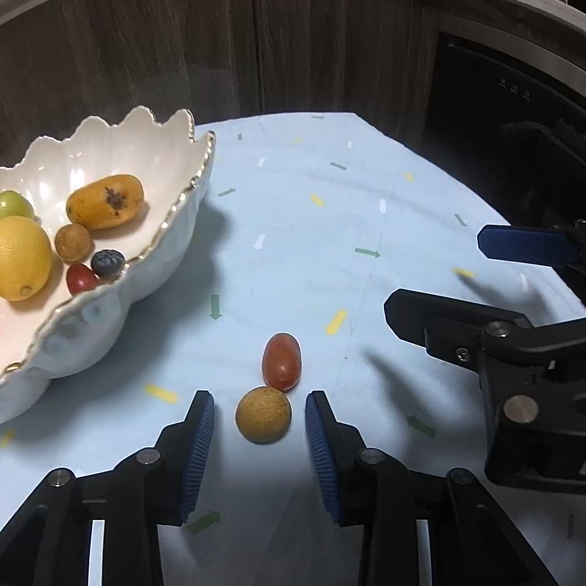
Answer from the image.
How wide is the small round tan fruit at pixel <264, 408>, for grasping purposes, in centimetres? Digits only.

2.2

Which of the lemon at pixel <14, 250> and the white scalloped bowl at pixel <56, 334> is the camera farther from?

lemon

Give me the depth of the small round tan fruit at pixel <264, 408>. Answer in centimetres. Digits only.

11.4

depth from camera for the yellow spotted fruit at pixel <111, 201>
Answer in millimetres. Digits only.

170

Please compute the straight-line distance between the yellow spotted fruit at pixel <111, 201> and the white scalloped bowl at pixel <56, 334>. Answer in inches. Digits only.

4.9

